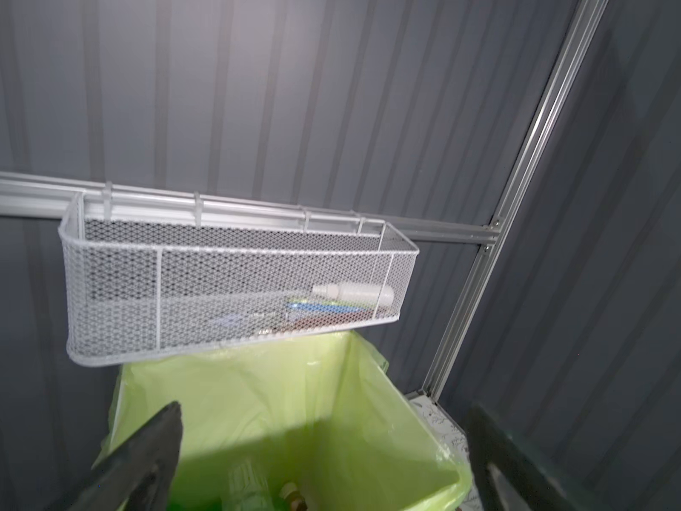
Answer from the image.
When point (128, 210) and point (290, 353) are compared by camera distance, the farther is point (290, 353).
When point (398, 471) and point (528, 240) are compared by camera distance, the farther is point (528, 240).
The depth at point (146, 110) is 282mm.
The camera is separated from point (1, 93) by 226mm.
Relative to the camera, point (146, 223) sits at a depth of 298mm.
Straight-line distance, point (528, 240) to point (128, 210): 749mm.
